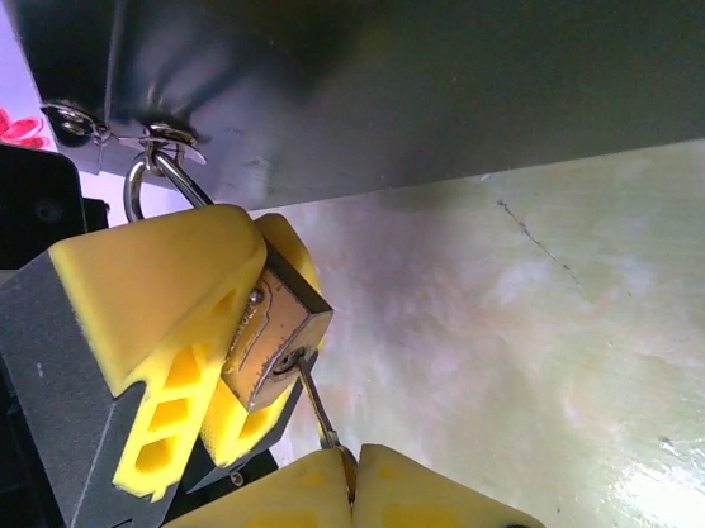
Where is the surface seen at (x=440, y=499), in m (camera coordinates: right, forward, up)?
(0.013, 0.071, -0.034)

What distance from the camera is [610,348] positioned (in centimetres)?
12.4

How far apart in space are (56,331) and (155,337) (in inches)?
0.94

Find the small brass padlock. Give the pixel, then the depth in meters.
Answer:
[271, 337], 0.096 meters

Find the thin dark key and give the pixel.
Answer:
[316,407]

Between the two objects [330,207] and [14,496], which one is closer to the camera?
[14,496]

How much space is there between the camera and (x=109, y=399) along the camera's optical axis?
83mm

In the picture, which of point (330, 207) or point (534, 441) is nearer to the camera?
point (534, 441)

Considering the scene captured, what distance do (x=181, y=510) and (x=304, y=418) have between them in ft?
0.570

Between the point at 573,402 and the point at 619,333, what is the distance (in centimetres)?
2.4

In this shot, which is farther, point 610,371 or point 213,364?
point 610,371

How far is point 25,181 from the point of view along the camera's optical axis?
15.3 centimetres

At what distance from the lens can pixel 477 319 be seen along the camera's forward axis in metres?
0.166

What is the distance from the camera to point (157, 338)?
3.35 inches

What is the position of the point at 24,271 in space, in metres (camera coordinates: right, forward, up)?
(-0.068, 0.100, -0.002)

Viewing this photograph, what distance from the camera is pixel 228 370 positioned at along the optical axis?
0.102 meters

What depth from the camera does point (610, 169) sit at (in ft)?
0.403

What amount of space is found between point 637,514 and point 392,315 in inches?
4.51

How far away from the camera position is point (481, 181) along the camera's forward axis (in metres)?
0.163
